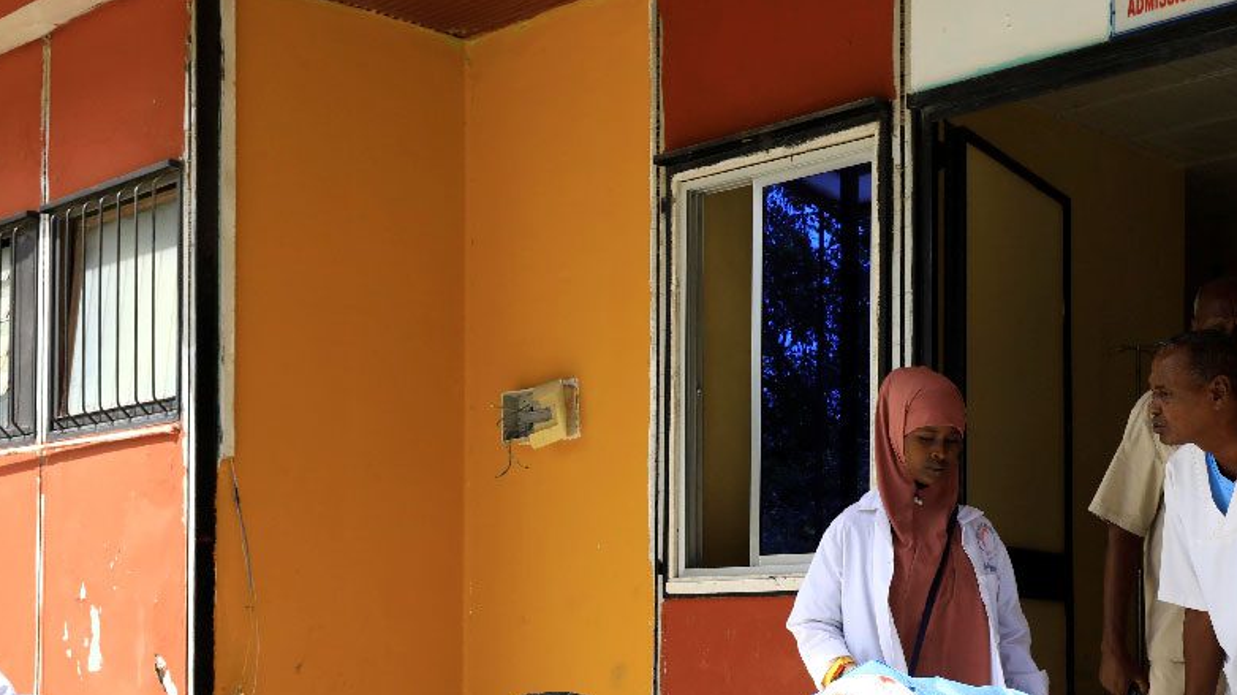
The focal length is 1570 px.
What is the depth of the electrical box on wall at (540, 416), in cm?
646.1
